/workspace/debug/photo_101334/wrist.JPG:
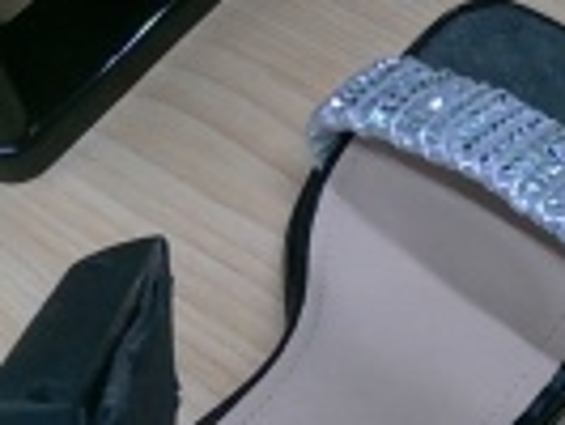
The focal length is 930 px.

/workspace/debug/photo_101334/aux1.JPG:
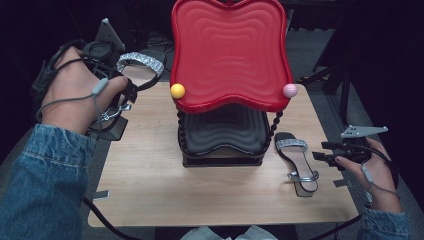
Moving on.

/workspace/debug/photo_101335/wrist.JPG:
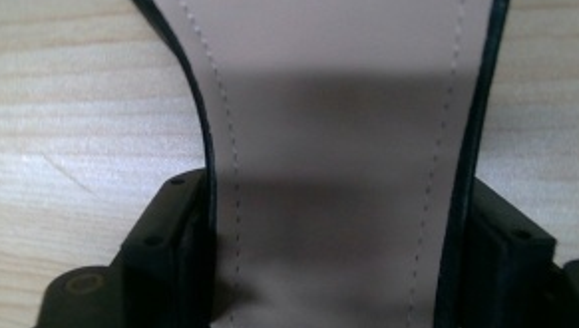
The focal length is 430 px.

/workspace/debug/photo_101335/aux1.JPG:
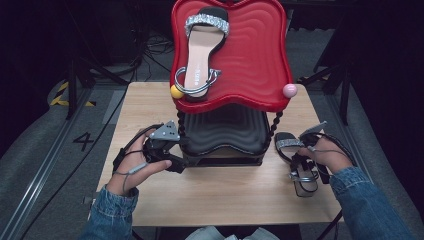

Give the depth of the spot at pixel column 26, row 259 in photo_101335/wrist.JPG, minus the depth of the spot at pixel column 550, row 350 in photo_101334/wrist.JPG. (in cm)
-8 cm.
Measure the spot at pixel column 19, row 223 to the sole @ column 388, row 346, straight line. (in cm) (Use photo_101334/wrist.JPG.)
11 cm.
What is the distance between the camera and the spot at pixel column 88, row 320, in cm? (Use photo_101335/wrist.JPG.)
6 cm.
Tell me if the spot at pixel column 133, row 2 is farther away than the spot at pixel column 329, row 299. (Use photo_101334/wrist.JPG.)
Yes.
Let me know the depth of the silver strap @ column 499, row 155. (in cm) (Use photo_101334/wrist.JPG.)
21 cm.
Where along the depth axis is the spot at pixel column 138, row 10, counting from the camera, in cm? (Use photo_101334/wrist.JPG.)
28 cm.
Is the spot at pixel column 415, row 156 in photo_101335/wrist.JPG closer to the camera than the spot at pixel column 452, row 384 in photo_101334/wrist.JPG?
Yes.
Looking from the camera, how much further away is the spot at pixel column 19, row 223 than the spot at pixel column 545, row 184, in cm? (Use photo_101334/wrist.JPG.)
6 cm.
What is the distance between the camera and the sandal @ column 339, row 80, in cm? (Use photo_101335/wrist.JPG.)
8 cm.
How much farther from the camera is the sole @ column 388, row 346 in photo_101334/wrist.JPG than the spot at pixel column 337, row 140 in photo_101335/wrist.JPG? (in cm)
13 cm.
